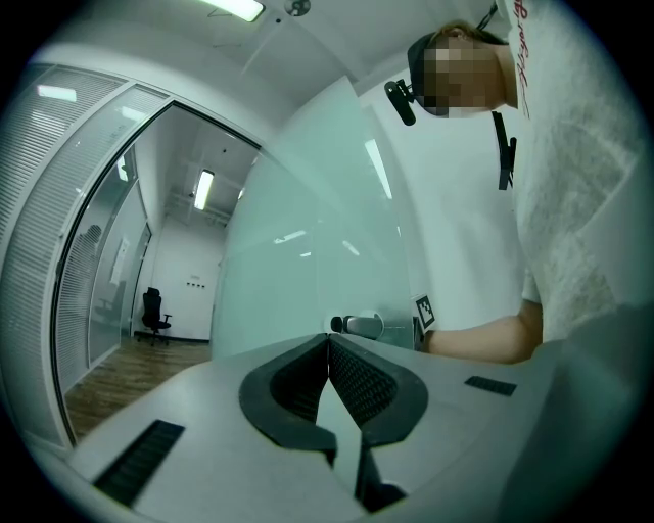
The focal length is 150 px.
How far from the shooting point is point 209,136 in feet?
6.166

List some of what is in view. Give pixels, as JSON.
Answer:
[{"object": "handle", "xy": [361, 325]}, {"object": "office chair", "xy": [153, 312]}]

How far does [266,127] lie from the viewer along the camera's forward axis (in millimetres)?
1077

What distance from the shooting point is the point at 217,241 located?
142.83 inches

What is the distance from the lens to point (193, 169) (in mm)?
2314

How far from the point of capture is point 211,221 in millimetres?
3561

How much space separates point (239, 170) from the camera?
2.708 meters

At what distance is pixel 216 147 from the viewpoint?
2118mm

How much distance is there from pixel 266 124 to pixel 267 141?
24.7 cm

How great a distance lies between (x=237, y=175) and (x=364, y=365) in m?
3.849

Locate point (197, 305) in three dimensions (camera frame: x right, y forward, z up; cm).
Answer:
(-308.7, 299.1, -110.5)

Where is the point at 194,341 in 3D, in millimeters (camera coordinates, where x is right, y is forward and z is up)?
(-3103, 2722, -1930)

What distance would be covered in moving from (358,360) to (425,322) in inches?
9.28

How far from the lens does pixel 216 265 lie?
352.1 centimetres

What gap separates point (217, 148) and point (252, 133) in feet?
7.026
